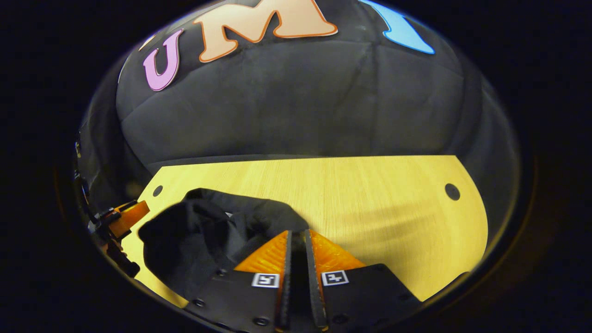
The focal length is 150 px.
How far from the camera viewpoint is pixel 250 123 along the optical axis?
37.3 cm

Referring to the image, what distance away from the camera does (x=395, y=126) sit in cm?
31.6

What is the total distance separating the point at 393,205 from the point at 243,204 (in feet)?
0.864

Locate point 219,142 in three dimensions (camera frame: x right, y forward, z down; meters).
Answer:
(-0.226, 0.425, -0.137)

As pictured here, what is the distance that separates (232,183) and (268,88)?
0.268m

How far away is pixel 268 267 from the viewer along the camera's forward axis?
0.266 ft

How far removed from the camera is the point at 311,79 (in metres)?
0.273

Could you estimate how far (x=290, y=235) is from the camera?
0.422ft

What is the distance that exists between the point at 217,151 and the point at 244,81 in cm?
26.7

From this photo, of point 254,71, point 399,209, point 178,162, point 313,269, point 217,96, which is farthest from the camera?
point 178,162

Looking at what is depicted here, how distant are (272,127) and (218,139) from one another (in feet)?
0.588

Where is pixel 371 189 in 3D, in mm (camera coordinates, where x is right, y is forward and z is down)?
(143, 251, 17)

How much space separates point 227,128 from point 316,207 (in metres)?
0.348

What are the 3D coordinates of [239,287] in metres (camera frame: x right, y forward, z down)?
(-0.027, 0.055, 0.061)

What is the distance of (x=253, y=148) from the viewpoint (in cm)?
42.9

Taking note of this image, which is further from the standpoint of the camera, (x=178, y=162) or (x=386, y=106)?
(x=178, y=162)

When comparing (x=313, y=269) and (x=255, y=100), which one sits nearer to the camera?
(x=313, y=269)

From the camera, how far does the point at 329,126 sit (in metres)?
0.355

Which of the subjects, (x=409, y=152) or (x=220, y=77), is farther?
(x=409, y=152)

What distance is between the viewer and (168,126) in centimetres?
38.1

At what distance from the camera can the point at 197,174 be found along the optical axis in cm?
37.0

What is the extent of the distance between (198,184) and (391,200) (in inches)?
16.84

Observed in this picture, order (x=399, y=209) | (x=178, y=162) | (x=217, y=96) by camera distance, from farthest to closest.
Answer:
1. (x=178, y=162)
2. (x=217, y=96)
3. (x=399, y=209)
